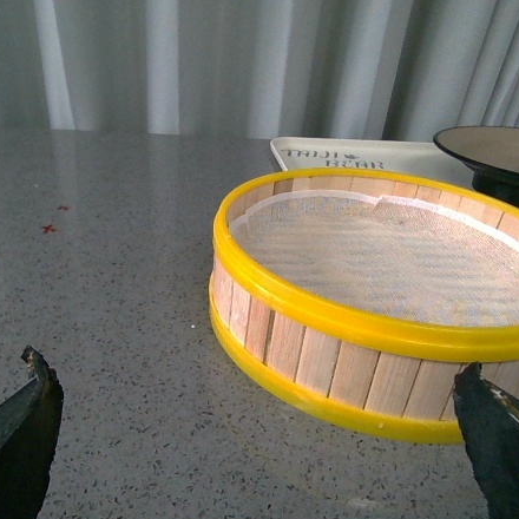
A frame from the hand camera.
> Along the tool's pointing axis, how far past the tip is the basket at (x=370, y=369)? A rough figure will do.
The basket at (x=370, y=369) is 9 cm ahead.
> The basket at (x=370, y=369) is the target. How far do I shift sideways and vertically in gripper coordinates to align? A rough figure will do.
Move 6 cm to the right and 7 cm down.
